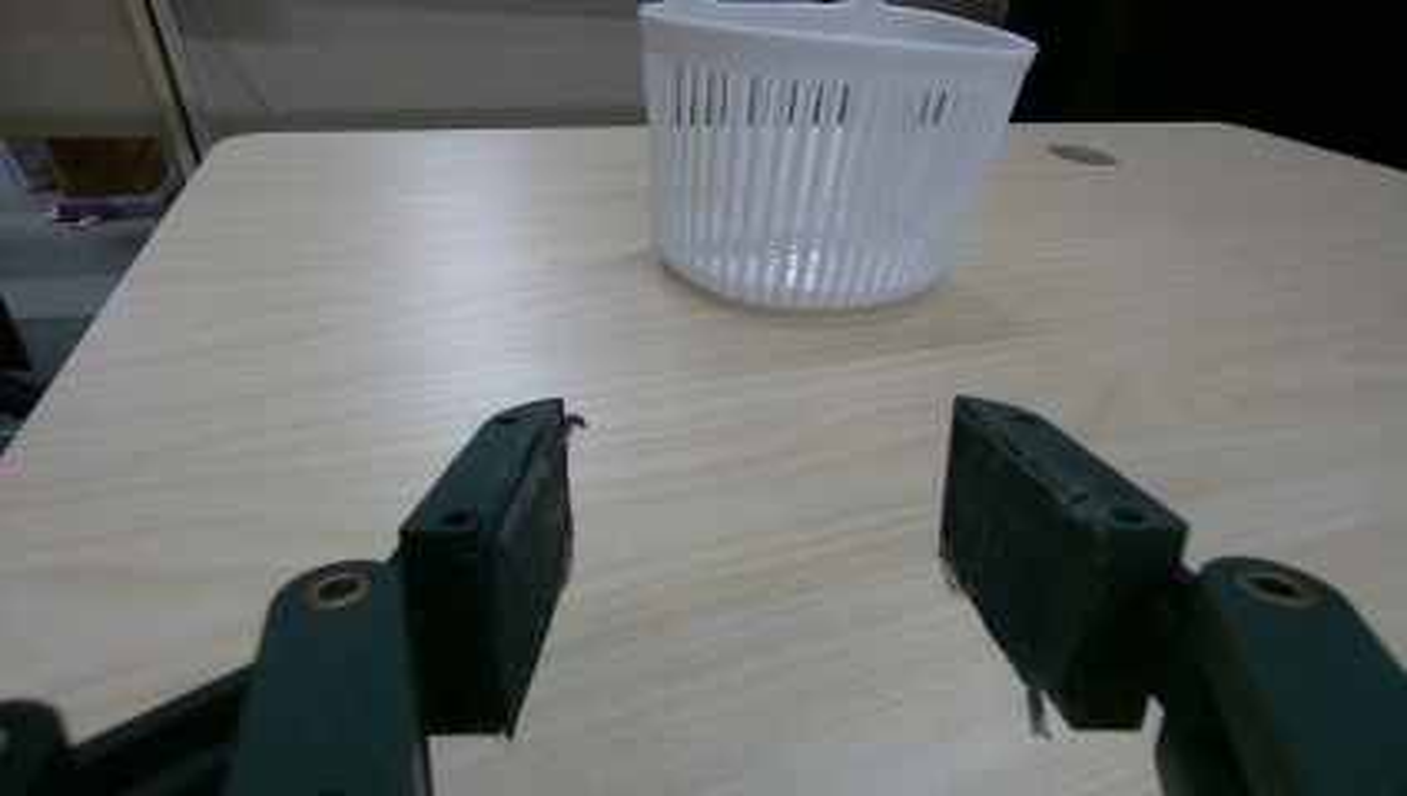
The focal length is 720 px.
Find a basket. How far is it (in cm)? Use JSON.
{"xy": [827, 107], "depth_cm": 22.7}
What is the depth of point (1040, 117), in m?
1.449
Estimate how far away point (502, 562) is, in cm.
7.2
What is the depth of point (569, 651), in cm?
14.7
